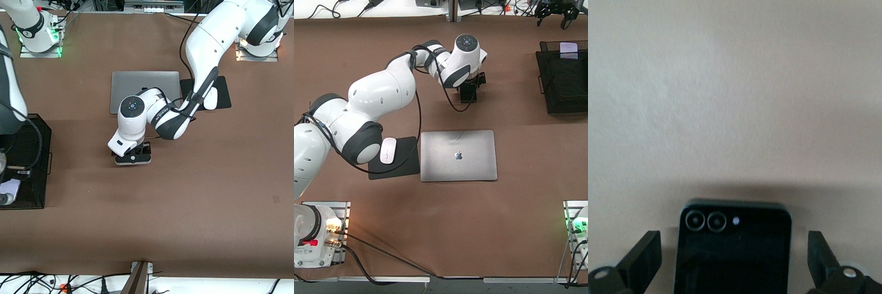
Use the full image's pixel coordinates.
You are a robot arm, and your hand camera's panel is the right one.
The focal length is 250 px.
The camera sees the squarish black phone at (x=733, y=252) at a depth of 6 inches.
